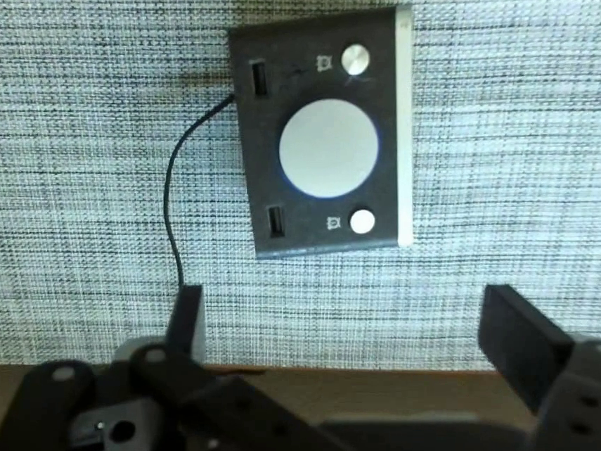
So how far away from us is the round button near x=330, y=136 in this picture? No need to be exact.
8 inches
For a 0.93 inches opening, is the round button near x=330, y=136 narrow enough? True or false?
false
